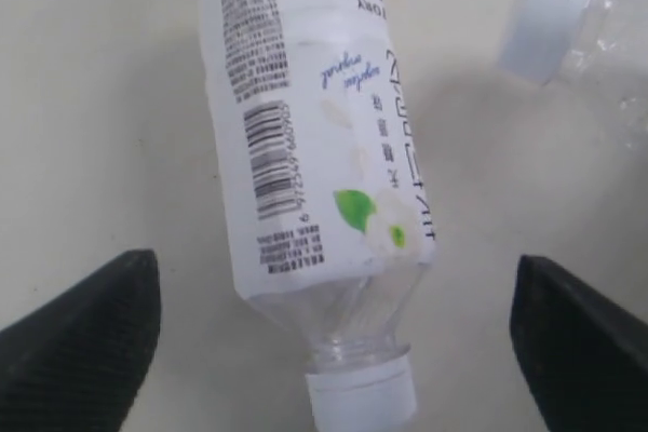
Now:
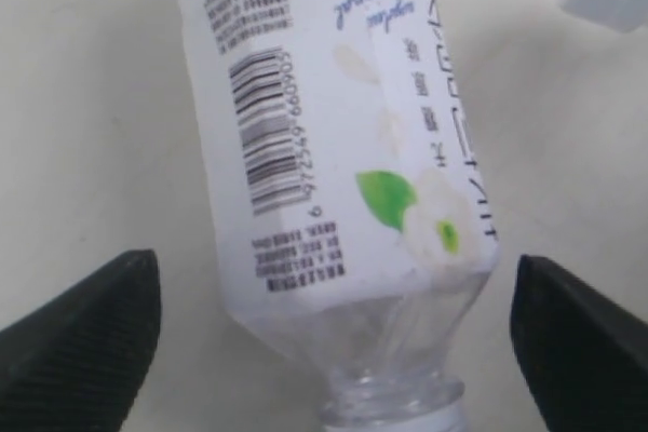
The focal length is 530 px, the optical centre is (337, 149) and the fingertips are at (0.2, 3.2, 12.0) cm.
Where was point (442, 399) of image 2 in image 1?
[392, 353]
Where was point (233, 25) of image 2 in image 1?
[248, 83]
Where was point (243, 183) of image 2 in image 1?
[252, 196]
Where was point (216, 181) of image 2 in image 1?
[230, 195]
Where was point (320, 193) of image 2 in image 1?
[308, 205]
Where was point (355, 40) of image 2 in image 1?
[335, 97]
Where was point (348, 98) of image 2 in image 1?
[329, 138]
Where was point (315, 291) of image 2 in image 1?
[302, 273]
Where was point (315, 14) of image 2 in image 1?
[307, 78]
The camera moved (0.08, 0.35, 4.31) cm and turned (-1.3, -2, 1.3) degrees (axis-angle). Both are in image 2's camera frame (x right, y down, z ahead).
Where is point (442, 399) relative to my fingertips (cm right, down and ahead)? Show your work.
Same point in image 1: (392, 353)
Lens distortion: small
Without the rotation = (392, 353) rotated by (1.3, 2, -1.3) degrees = (415, 339)
Shift in y = 339 - 399 = -60 px
Pixels from centre = 339 - 149 = 190 px
Depth = (focal length * move down - pixels from centre * move ahead) / shift = (530 * 0.35 - 190 * 4.31) / (-60) = (185.5 - 818.9) / (-60) = -633.4 / (-60) = 10.6 cm
Right of the camera = (x - centre x) * depth / focal length = (442 - 337) * 10.6 / 530 = 2.1 cm
Down from the camera = (y - centre y) * depth / focal length = (399 - 149) * 10.6 / 530 = 5.0 cm
From the fingertips = (right, down, depth) - fingertips = (2.1, 5.0, 10.6) - (0.2, 3.2, 12.0) = (1.9, 1.8, -1.4) cm
Between the fingers? maybe
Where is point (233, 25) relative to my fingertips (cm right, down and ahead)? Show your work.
Same point in image 1: (248, 83)
Lens distortion: small
Without the rotation = (248, 83) rotated by (1.3, 2, -1.3) degrees = (265, 73)
Shift in y = 73 - 25 = 48 px
Pixels from centre = 73 - 149 = -76 px
Depth = (focal length * move down - pixels from centre * move ahead) / shift = (530 * 0.35 - (-76) * 4.31) / 48 = (185.5 - (-327.56)) / 48 = 513.06 / 48 = 10.7 cm
Right of the camera = (x - centre x) * depth / focal length = (233 - 337) * 10.7 / 530 = -2.1 cm
Down from the camera = (y - centre y) * depth / focal length = (25 - 149) * 10.7 / 530 = -2.5 cm
From the fingertips = (right, down, depth) - fingertips = (-2.1, -2.5, 10.7) - (0.2, 3.2, 12.0) = (-2.3, -5.7, -1.3) cm
Between the fingers? no
